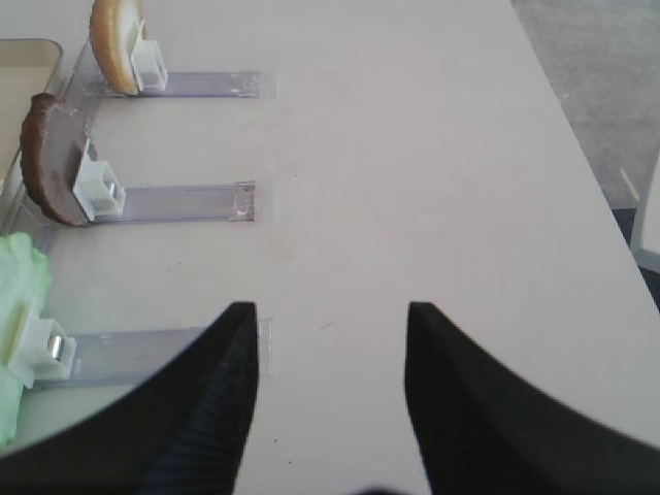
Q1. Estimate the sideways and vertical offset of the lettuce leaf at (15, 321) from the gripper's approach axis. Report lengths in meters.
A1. To line the gripper up with the lettuce leaf at (15, 321) in its own frame, it should move 0.176 meters to the left and 0.083 meters down.

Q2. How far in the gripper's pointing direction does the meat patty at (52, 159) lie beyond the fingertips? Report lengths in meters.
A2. About 0.217 meters, forward only.

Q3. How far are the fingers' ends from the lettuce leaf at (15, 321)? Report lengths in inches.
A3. The fingertips are 9.5 inches from the lettuce leaf at (15, 321).

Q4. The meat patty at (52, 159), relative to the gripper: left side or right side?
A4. The meat patty at (52, 159)? left.

